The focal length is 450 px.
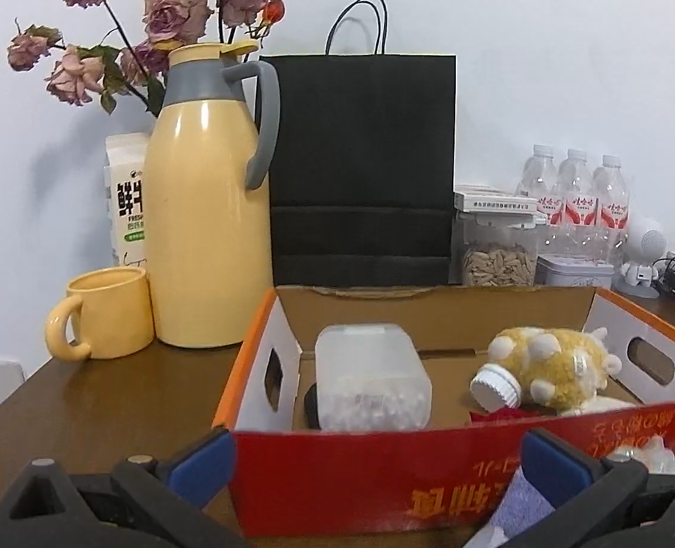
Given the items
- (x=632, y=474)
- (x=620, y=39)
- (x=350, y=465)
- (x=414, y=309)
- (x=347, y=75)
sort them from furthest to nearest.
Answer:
(x=620, y=39)
(x=347, y=75)
(x=414, y=309)
(x=350, y=465)
(x=632, y=474)

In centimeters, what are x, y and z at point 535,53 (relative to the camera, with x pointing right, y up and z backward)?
(30.3, 36.1, -60.1)

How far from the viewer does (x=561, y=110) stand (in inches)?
24.44

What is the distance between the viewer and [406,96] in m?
0.524

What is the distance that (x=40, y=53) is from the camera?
459mm

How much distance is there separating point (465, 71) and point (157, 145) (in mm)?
458

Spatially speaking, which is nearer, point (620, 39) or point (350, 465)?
point (350, 465)

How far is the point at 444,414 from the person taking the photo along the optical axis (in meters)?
0.319

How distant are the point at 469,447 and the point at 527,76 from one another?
0.626m

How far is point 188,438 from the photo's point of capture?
0.293 m

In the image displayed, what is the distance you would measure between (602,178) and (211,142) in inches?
23.04

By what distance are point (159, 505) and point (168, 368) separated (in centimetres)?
36.0

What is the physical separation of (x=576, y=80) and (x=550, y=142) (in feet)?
0.403

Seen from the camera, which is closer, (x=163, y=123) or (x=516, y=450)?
(x=516, y=450)

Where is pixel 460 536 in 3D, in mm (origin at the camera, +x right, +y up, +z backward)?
(62, -135, -196)

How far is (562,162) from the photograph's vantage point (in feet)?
2.091

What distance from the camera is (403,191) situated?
1.808ft

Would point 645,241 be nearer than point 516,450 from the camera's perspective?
No

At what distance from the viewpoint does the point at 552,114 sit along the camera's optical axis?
623 millimetres

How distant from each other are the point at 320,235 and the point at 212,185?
18.7 cm

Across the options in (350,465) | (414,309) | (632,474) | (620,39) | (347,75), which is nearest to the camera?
(632,474)

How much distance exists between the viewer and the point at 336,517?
0.643ft

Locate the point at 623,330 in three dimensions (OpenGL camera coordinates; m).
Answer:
(0.263, -0.047, -0.350)
